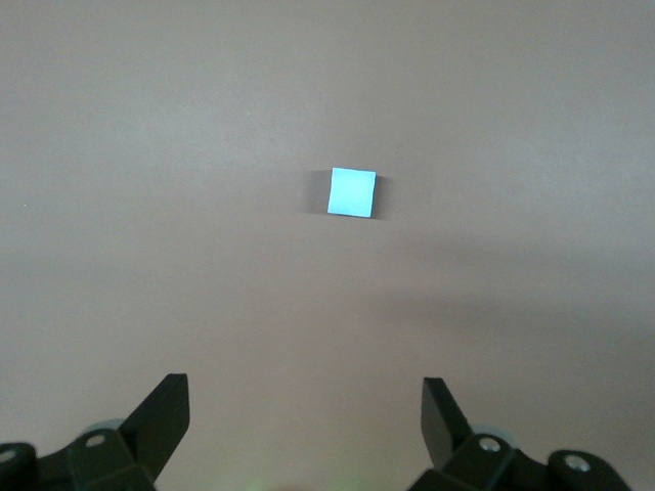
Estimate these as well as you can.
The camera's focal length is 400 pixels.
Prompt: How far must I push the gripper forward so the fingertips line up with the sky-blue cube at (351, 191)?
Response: 15.2in

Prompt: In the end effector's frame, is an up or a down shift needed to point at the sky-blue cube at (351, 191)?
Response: up

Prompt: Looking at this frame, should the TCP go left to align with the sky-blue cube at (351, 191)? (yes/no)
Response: no

